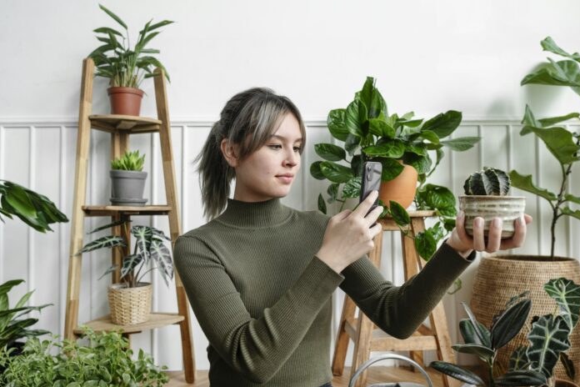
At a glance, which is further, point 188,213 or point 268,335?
point 188,213

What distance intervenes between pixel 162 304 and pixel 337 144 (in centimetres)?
114

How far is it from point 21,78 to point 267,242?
1768 millimetres

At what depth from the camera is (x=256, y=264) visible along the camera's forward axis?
1034 millimetres

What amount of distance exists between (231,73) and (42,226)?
111 cm

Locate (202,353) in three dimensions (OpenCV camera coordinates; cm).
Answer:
(-42, 77, 210)

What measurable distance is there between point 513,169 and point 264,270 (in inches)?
59.4

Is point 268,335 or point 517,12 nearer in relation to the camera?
point 268,335

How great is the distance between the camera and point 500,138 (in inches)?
86.4

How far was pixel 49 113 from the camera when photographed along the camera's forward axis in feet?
6.97

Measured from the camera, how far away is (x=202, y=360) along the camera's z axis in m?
2.09

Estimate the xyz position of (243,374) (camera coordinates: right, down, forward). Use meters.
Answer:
(-0.09, 0.35, 0.84)

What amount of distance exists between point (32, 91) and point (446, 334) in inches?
86.0

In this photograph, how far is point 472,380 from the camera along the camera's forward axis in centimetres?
85

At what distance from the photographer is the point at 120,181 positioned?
1866mm

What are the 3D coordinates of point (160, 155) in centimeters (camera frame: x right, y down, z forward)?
(-63, -18, 214)

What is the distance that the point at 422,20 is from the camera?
2.20 metres

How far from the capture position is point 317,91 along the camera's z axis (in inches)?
85.3

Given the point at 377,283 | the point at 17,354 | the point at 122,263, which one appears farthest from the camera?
the point at 122,263

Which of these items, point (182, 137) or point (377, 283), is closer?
point (377, 283)

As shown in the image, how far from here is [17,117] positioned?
210 centimetres

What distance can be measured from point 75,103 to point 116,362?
1.41 meters

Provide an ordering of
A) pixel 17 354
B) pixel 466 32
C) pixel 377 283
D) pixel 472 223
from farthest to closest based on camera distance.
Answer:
pixel 466 32, pixel 17 354, pixel 377 283, pixel 472 223
